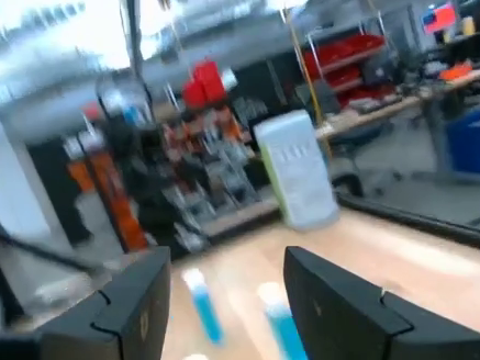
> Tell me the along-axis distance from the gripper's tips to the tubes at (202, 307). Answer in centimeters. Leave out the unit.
27
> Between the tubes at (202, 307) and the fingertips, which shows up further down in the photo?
the tubes at (202, 307)
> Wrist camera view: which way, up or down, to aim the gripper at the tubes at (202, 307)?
down
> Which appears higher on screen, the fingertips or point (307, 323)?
the fingertips
